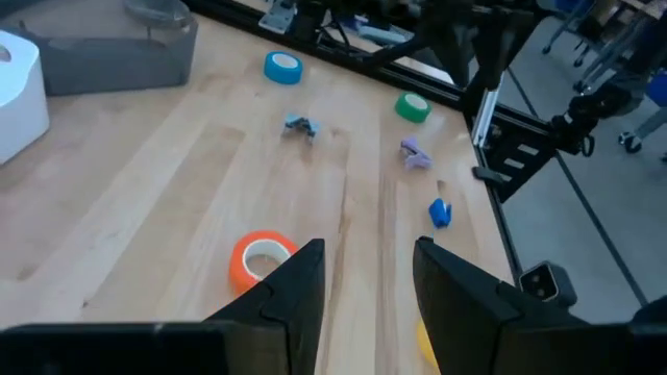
Robot, is the orange tape located at (261, 243) under 20in from your finger tips?
Options: Yes | No
Answer: Yes
